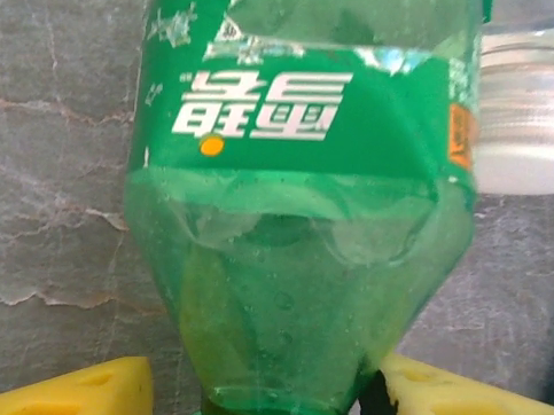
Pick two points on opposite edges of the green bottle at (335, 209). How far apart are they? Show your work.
Actual size ~ 5.5 cm
Edges: (124, 209), (473, 209)
Apparent size = 473 - 124 = 349 px
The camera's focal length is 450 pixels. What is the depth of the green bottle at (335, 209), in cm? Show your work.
Distance = focal length * actual size / apparent size = 450 * 5.5 / 349 = 7.1 cm
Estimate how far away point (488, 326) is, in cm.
13.6
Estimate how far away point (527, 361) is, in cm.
13.9
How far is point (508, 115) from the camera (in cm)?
9.2
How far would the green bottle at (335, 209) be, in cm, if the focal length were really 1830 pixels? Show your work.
Distance = focal length * actual size / apparent size = 1830 * 5.5 / 349 = 28.8 cm
